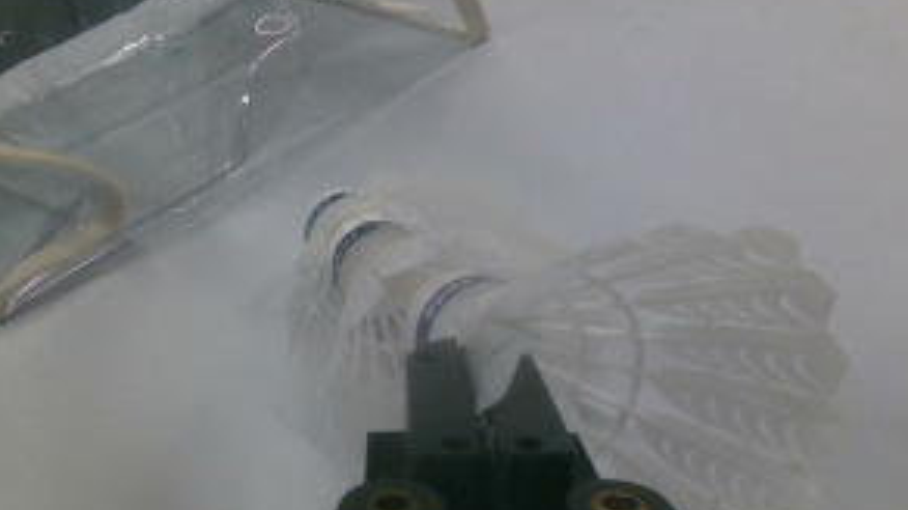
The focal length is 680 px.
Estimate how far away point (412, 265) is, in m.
0.17
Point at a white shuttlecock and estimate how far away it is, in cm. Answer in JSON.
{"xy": [415, 284], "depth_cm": 16.5}
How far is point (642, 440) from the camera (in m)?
0.13
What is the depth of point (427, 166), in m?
0.25
